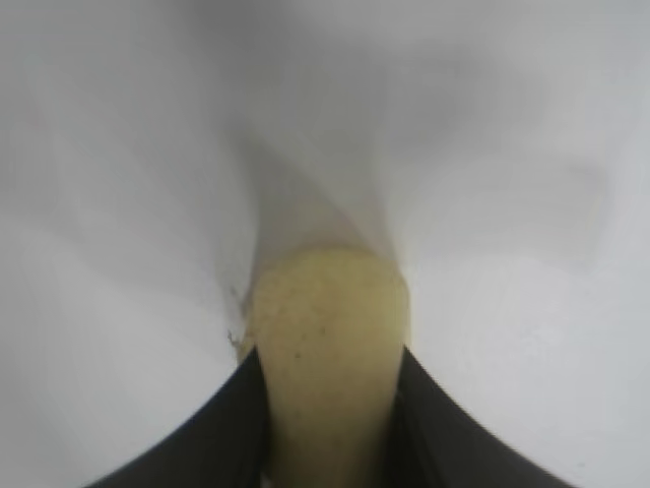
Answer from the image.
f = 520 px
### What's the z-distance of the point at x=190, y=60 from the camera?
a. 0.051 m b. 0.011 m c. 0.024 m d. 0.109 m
d. 0.109 m

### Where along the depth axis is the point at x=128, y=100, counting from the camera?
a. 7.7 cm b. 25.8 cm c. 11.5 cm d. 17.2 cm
c. 11.5 cm

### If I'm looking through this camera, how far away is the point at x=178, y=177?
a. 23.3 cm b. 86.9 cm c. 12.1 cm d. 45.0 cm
c. 12.1 cm

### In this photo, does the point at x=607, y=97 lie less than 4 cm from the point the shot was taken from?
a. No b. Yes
a. No

